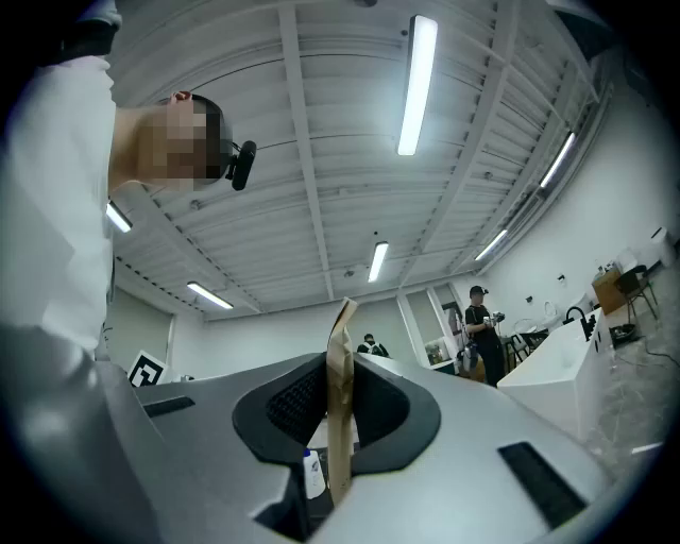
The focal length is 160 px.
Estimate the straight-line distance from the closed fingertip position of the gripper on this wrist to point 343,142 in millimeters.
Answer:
1770

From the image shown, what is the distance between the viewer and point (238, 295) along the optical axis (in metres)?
2.932

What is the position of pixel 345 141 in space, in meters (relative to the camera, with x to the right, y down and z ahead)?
(0.040, -1.260, 1.300)

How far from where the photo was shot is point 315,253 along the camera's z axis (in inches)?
103.87

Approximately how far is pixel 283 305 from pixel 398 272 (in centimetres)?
305.3

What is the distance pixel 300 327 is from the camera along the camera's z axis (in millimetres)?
3848

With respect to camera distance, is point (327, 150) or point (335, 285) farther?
point (335, 285)

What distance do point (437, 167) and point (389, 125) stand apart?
2.849ft

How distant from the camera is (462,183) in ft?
5.408

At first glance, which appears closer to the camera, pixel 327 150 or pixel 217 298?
pixel 327 150

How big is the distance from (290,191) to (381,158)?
1.065 metres

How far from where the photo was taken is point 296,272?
301.8cm

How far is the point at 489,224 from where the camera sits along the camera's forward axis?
106.76 inches

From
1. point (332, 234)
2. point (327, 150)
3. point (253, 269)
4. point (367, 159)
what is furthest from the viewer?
point (253, 269)

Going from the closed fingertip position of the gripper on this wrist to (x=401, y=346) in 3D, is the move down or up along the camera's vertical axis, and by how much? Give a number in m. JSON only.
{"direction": "down", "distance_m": 1.829}

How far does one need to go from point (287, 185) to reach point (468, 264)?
5211 millimetres

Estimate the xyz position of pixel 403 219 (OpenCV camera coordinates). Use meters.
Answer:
(0.966, -0.833, 2.365)

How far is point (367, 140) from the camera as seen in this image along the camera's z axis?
4.323ft

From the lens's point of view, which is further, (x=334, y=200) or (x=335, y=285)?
(x=335, y=285)

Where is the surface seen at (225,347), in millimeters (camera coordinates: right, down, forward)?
(-3017, 1970, 3434)

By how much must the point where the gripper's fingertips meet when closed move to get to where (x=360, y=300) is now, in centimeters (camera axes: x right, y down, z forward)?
(52.2, 69.8, 417.8)

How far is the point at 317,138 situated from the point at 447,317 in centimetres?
500.7

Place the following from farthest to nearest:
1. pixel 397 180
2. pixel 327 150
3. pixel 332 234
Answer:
pixel 332 234
pixel 397 180
pixel 327 150

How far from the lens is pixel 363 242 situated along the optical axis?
2.674 meters

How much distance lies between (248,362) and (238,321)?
113.4 centimetres

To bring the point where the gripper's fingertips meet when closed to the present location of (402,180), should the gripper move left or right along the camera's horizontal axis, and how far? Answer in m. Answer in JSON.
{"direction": "right", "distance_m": 0.757}

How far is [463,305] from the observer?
3970mm
